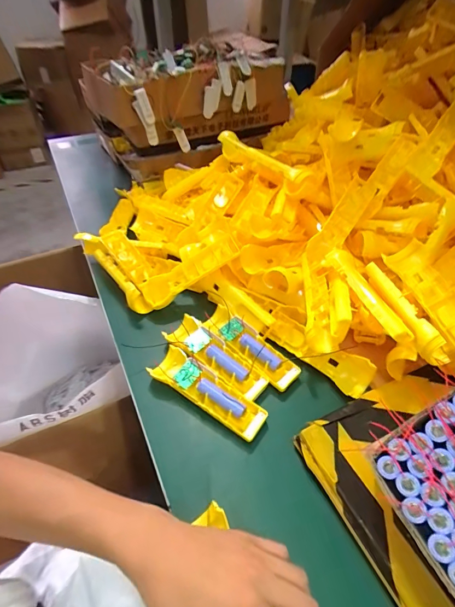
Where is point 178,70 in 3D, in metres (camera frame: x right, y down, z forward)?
(-0.100, -0.475, 0.688)

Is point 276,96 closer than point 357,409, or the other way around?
point 357,409

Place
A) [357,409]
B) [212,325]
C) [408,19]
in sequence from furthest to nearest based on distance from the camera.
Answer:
[408,19]
[212,325]
[357,409]

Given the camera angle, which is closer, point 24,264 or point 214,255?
point 214,255

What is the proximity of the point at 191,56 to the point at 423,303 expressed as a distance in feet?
2.536

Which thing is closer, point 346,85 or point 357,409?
point 357,409

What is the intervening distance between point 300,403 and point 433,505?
17.9 cm

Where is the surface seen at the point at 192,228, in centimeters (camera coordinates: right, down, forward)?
(-6.2, -13.4, 59.9)

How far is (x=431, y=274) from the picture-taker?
445mm

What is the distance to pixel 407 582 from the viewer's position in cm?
30.1

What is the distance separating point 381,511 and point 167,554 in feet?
0.705

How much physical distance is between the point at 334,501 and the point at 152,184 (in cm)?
70.7

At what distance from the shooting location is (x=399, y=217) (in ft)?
1.774

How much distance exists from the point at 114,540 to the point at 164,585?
5.2 centimetres

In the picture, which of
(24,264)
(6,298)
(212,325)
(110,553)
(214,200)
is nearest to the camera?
(110,553)

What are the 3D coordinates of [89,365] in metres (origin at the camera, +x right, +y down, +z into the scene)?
(-0.428, 0.193, 1.046)

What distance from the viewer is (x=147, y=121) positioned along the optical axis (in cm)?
66.5

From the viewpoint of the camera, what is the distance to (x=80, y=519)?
0.281 meters

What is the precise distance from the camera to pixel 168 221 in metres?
0.640

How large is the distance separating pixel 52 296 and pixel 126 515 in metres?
0.540

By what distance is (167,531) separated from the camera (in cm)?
27.7

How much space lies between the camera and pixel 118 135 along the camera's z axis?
2.871 feet

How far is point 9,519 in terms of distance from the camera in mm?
293
